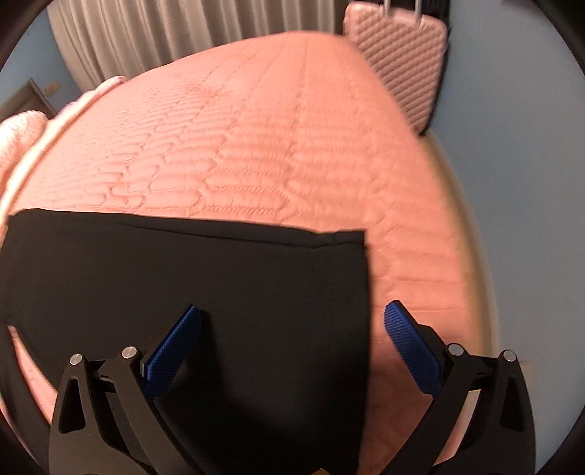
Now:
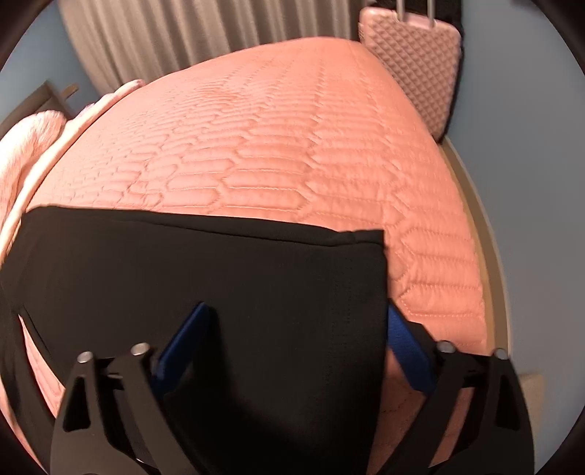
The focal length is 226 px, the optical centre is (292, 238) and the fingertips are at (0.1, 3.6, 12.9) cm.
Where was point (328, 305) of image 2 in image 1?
[312, 305]
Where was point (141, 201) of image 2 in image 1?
[123, 204]
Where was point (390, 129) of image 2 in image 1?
[373, 127]
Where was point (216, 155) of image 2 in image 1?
[198, 155]
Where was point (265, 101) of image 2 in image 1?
[247, 98]
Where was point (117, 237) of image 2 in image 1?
[102, 241]
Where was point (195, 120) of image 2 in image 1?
[176, 118]
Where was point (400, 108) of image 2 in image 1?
[383, 106]
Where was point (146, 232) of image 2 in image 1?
[130, 236]
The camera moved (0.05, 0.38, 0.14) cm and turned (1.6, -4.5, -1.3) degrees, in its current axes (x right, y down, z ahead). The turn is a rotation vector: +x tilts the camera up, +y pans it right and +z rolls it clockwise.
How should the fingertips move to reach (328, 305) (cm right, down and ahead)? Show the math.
Match in image 1: (312, 305)
Lens distortion: small
Corrected for the turn = (312, 305) rotated by (-1.6, 4.5, 1.3) degrees = (329, 313)
Parallax in y = 313 − 305 = 8 px, too small to triangulate
Depth ≈ 9.5 cm
Right of the camera = (x − centre x) × depth / focal length = (328 − 292) × 9.5 / 226 = 1.5 cm
Down from the camera = (y − centre y) × depth / focal length = (305 − 238) × 9.5 / 226 = 2.8 cm
From the fingertips = (right, down, depth) − fingertips = (1.5, 2.8, 9.5) − (0.1, 3.6, 12.9) = (1.4, -0.8, -3.4) cm
Is that point where the fingertips would close? maybe
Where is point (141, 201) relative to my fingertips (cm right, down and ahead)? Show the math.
Match in image 1: (123, 204)
Lens distortion: too large to triangulate
Depth ≈ 15.9 cm
Right of the camera ≈ -12.9 cm
Down from the camera ≈ -3.1 cm
From the fingertips = (right, down, depth) − fingertips = (-12.9, -3.1, 15.9) − (0.1, 3.6, 12.9) = (-13.0, -6.7, 3.0) cm
Is that point where the fingertips would close? no
